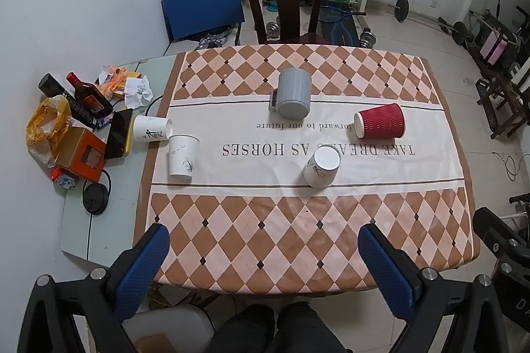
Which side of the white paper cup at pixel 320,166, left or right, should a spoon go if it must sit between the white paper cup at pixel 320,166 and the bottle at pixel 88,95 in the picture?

Left.

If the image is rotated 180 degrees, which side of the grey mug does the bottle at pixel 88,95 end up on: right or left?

Right.

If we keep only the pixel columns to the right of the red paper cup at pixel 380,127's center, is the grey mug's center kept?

No.

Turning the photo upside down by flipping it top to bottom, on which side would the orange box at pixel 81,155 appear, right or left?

Left.

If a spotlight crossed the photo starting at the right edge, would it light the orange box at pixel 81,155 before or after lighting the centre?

After.

